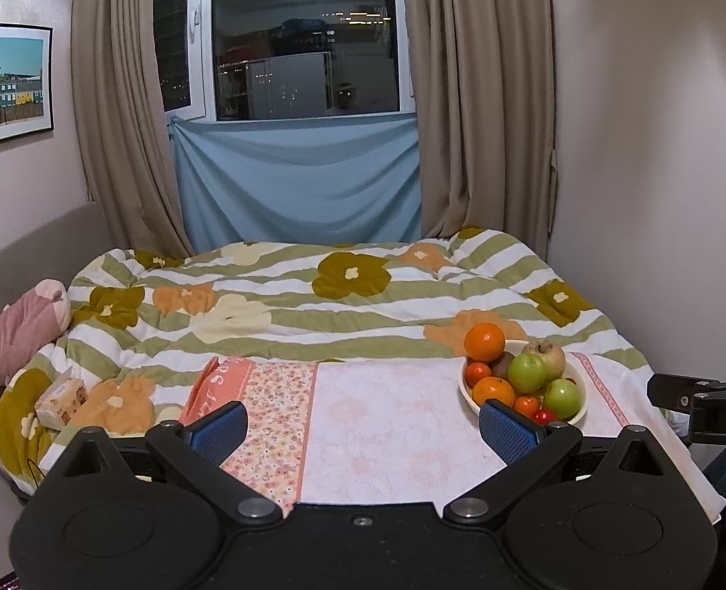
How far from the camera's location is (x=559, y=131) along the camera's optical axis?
1.338 metres

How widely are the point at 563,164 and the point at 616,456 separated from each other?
1660mm

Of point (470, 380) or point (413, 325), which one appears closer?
point (470, 380)

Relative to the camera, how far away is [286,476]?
0.384 m

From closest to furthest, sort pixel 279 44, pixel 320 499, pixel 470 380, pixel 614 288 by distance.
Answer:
pixel 320 499, pixel 470 380, pixel 614 288, pixel 279 44

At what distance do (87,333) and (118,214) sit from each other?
33.43 inches

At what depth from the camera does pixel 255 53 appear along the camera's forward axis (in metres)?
1.363

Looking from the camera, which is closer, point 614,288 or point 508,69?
point 614,288

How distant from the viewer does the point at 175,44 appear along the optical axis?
125.8cm

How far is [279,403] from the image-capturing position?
498mm

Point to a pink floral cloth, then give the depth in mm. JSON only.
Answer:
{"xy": [369, 421], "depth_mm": 465}

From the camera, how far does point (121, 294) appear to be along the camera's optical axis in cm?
104.7

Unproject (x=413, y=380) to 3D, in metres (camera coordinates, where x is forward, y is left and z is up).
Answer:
(0.533, -0.076, -0.128)

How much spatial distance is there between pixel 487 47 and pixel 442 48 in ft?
0.617

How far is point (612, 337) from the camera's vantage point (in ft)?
2.638

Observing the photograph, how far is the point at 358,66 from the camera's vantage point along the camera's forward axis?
1.438 metres

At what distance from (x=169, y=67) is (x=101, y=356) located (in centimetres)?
137.6

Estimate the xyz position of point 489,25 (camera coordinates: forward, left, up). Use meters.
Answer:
(1.102, -0.508, 1.113)
